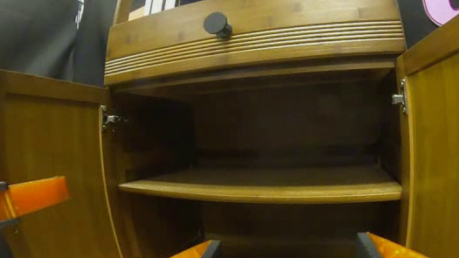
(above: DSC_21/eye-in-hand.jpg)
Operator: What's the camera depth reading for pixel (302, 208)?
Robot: That's 73 cm.
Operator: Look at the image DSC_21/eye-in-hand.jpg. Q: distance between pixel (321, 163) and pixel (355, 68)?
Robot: approx 36 cm
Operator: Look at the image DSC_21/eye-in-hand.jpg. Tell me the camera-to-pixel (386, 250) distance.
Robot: Depth: 11 cm.
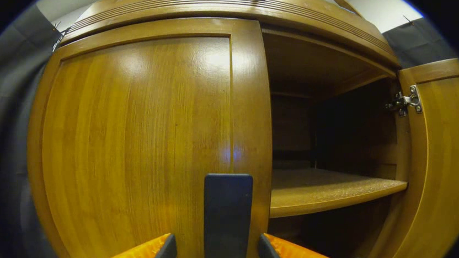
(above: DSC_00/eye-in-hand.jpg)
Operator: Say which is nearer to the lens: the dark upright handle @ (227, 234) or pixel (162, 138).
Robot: The dark upright handle @ (227, 234) is closer.
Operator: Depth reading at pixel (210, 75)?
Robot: 15 cm or so.
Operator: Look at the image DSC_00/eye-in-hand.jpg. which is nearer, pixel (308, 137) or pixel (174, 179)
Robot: Pixel (174, 179) is in front.
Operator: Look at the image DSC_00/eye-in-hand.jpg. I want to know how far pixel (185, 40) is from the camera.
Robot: Depth: 15 cm.
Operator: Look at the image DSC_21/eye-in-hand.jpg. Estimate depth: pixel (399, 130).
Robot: Roughly 36 cm from the viewpoint.
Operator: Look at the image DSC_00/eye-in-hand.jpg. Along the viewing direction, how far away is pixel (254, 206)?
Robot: 12 cm from the camera.
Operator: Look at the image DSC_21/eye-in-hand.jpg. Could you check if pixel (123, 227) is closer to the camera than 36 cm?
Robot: no
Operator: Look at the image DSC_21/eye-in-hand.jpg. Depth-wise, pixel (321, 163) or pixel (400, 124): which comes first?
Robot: Pixel (400, 124) is nearer the lens.
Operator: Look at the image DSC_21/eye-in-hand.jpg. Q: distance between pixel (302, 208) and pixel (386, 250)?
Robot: Somewhere around 66 cm.
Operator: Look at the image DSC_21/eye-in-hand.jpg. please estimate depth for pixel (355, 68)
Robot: 36 cm or so.
